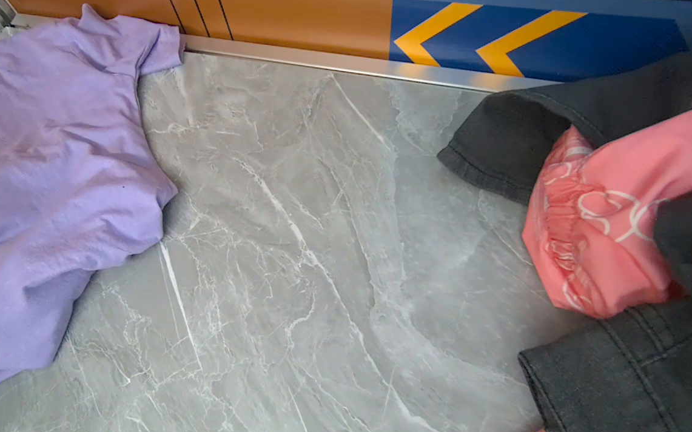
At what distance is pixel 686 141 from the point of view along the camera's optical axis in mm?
291

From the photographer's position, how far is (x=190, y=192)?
413 millimetres

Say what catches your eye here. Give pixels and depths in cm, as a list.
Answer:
- lavender cloth [28,175]: 37.8 cm
- pink garment [614,207]: 30.1 cm

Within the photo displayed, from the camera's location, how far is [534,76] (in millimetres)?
471

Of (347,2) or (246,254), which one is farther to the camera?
(347,2)

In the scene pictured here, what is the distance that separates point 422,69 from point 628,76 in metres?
0.176

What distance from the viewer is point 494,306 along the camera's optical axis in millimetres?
353

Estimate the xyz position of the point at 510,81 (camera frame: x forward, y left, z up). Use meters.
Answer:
(0.465, -0.161, 0.126)

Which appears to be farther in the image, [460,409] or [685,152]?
[460,409]

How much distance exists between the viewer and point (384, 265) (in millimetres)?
371

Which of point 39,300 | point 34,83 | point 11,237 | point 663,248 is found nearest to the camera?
point 663,248

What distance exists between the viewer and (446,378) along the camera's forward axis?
33.0 cm

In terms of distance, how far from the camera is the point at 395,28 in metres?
0.460

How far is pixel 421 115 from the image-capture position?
43.5 cm

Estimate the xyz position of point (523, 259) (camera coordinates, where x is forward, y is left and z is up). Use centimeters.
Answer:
(36.9, -14.1, -3.5)

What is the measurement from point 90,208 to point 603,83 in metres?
0.472

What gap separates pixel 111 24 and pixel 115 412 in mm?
470

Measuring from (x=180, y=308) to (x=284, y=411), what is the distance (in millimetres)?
132
